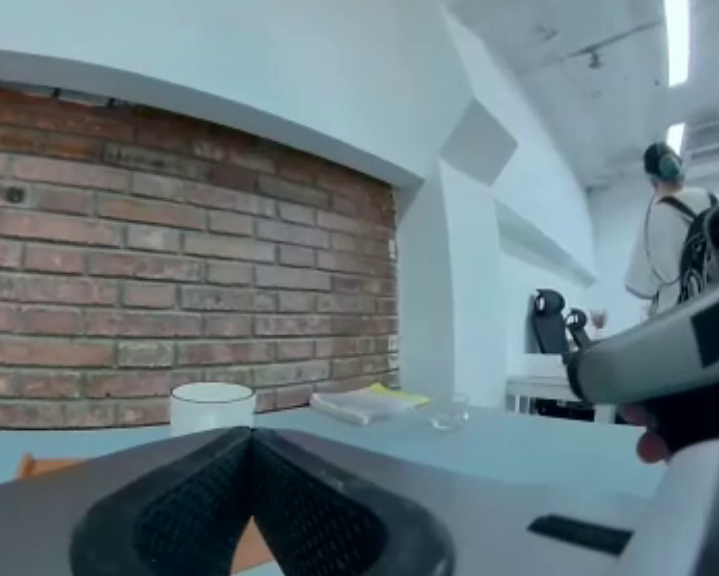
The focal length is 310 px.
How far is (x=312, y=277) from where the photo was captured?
0.81m

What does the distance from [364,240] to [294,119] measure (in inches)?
16.98

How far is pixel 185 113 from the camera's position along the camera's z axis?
0.54m

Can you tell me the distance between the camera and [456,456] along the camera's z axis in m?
0.51

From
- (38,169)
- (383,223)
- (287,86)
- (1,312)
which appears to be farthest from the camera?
(383,223)

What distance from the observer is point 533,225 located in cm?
180.5

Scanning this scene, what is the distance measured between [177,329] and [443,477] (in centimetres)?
59.8

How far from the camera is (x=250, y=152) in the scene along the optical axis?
2.311 feet

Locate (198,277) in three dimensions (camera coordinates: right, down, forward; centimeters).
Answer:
(-32.5, -2.1, 58.6)

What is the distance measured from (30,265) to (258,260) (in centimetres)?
48.3

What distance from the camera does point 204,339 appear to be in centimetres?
58.6

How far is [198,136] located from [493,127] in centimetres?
93.0

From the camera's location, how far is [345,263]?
2.978 feet

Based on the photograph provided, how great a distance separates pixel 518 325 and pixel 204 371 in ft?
6.08

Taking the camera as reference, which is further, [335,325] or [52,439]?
[335,325]

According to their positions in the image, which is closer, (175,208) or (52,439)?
(52,439)

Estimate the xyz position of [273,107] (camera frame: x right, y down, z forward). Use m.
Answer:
(-0.162, -0.391, 0.604)

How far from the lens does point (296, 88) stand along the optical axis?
0.66 meters

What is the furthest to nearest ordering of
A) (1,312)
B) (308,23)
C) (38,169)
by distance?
(308,23)
(38,169)
(1,312)

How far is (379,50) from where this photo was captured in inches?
36.96

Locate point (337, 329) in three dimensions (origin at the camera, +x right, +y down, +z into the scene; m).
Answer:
(-0.056, 0.113, 0.864)

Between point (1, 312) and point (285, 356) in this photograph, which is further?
point (285, 356)

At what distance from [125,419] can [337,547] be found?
23.54 inches
